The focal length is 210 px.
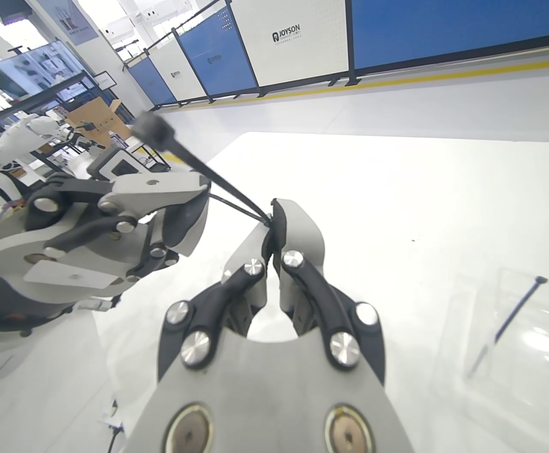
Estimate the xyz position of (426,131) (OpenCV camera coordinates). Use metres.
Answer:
(1.023, -0.594, 1.332)

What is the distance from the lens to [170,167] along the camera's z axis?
6.769 ft

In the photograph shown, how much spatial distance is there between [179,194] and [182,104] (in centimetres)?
493.9

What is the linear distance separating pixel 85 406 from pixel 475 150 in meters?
1.812

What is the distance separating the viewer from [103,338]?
0.974ft

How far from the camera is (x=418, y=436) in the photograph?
6.00 inches

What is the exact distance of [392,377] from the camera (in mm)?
178

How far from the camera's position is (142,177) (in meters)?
0.110

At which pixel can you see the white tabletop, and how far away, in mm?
(386, 193), 303 mm

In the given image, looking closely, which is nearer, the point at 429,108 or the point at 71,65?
the point at 429,108

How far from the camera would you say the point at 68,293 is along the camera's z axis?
12.8 cm

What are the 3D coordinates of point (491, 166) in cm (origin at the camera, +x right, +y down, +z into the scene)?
(29.7, -7.0, 26.9)

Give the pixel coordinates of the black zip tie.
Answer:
(184, 152)

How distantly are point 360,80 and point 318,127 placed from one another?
0.845 meters

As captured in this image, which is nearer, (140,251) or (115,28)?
(140,251)

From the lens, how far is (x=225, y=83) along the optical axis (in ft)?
9.980

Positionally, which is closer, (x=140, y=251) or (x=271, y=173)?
(x=140, y=251)

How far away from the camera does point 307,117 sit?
1.960 metres

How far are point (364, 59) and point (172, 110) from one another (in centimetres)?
371.4
